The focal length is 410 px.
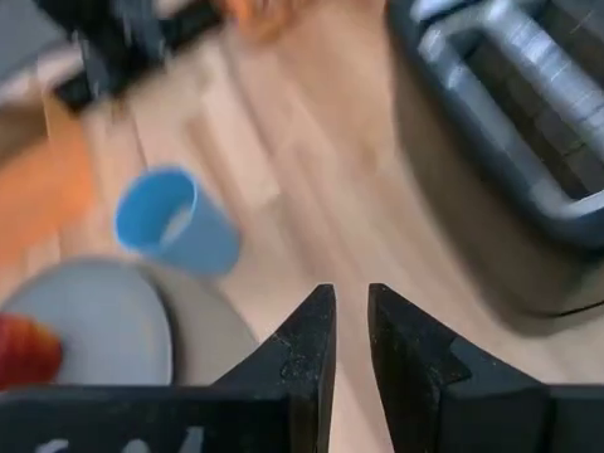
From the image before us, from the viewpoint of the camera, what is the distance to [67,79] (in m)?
0.61

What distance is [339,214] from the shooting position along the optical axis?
0.39 meters

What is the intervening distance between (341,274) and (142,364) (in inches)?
8.11

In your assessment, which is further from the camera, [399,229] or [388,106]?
[388,106]

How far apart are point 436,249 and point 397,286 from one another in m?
0.05

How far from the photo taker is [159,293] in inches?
16.43

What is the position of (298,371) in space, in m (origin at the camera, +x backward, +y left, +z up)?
(-0.062, 0.000, -0.022)

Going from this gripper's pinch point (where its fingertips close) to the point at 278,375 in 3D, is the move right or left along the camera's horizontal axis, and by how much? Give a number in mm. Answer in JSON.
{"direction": "left", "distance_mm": 18}

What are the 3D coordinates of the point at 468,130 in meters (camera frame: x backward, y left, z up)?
(-0.215, -0.090, 0.052)

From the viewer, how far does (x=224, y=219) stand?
1.235ft

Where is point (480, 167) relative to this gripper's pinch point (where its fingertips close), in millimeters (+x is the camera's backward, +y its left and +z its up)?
(-110, -83, 51)

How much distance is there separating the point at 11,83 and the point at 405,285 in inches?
28.75

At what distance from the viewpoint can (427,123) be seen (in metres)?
0.27

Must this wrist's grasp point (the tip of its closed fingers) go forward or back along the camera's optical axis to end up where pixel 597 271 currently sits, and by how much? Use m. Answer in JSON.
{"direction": "forward", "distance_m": 0.073}

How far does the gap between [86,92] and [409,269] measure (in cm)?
51.8

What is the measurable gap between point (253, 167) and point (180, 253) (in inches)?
5.84

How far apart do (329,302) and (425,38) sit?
0.21 meters

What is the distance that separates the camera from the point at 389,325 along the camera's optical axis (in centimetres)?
7.8

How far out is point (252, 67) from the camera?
0.52m

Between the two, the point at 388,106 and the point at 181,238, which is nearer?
the point at 181,238

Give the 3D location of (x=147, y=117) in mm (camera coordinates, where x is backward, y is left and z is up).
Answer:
(-542, 202, 143)

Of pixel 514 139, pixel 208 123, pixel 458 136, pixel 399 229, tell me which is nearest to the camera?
pixel 514 139

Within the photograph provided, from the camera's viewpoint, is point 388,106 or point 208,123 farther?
point 208,123

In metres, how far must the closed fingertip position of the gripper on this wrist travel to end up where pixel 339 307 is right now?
0.25

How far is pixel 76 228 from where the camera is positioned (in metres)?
0.50

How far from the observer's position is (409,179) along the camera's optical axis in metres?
0.38

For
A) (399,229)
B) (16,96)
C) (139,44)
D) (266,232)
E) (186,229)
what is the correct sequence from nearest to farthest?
1. (186,229)
2. (399,229)
3. (266,232)
4. (139,44)
5. (16,96)
